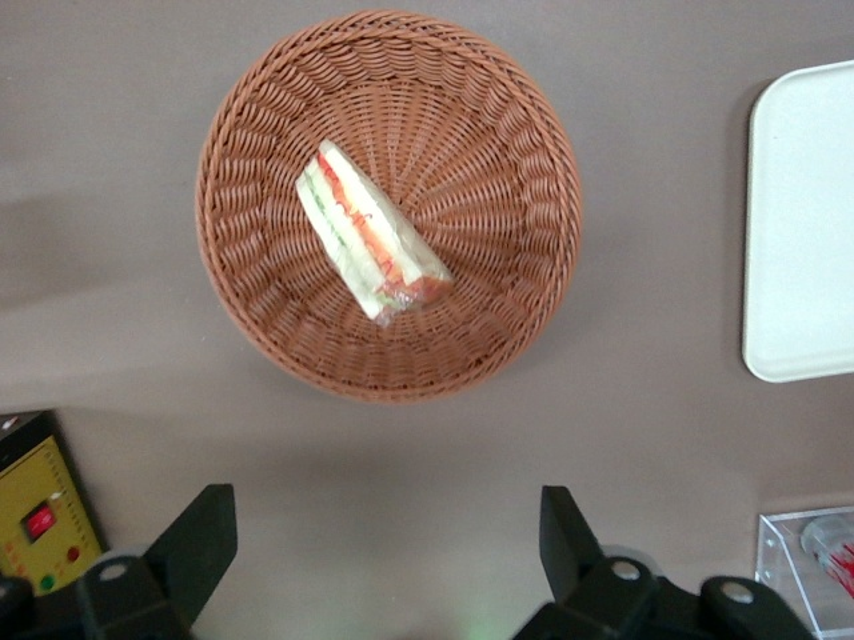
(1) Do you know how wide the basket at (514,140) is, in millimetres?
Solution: 287 mm
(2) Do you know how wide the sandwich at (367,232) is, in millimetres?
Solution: 57 mm
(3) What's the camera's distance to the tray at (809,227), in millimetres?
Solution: 439 mm
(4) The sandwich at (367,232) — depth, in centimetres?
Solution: 34.9 cm
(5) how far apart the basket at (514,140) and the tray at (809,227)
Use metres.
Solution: 0.269 m
